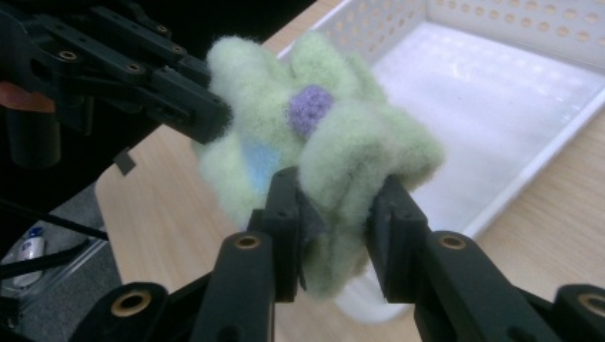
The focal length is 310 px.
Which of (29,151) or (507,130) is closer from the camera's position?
(29,151)

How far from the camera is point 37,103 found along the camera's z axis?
0.539 feet

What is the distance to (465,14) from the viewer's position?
312 mm

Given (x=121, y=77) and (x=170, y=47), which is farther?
(x=170, y=47)

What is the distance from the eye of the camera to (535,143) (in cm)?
23.8

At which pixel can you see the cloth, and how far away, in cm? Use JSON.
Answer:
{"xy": [321, 136], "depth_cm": 8.2}

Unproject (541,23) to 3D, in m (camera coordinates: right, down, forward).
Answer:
(0.206, -0.127, 0.265)

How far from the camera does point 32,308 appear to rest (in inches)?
48.02

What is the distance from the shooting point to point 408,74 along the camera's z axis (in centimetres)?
31.7

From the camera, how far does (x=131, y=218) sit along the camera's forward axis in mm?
348

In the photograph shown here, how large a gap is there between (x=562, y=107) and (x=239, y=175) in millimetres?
274

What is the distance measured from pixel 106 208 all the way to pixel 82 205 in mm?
1308

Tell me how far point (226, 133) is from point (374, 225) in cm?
8.3

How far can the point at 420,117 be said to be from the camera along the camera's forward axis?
28.6cm

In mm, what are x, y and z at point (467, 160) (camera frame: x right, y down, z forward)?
(134, -9, 250)

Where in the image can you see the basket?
(542, 151)

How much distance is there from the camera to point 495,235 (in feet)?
0.707

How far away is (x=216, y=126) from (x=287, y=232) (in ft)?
0.287

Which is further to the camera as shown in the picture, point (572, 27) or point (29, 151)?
point (572, 27)
